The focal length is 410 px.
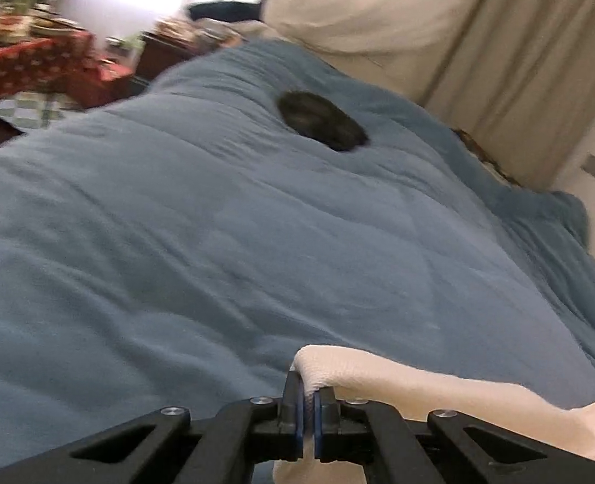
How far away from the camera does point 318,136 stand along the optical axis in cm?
106.1

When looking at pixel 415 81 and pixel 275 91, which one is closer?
pixel 275 91

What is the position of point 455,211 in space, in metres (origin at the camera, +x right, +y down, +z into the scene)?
(0.371, -0.079, 0.912)

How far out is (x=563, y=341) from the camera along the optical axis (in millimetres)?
517

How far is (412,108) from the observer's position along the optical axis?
1449 millimetres

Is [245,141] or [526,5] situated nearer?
[245,141]

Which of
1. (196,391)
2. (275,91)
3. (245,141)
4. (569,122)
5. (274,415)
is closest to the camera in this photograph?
(274,415)

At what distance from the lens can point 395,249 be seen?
0.60 metres

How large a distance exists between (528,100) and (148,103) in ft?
5.17

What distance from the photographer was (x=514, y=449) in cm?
7.3

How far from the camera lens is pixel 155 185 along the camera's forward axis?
462mm

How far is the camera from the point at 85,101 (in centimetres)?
157.0

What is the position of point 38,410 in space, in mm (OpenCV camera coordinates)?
(-145, 88, 177)

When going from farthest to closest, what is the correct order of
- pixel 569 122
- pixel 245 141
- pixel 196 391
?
pixel 569 122, pixel 245 141, pixel 196 391

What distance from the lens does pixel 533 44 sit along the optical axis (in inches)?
54.91

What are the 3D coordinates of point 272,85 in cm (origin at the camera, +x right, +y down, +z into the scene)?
(-8.0, -49.1, 121.2)

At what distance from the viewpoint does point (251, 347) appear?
0.35 meters

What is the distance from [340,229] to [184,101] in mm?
435

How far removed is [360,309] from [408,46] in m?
1.51

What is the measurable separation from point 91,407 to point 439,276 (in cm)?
50.5

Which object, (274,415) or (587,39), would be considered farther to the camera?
(587,39)

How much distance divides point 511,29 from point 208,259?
5.535ft

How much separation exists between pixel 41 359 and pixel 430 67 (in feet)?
5.75
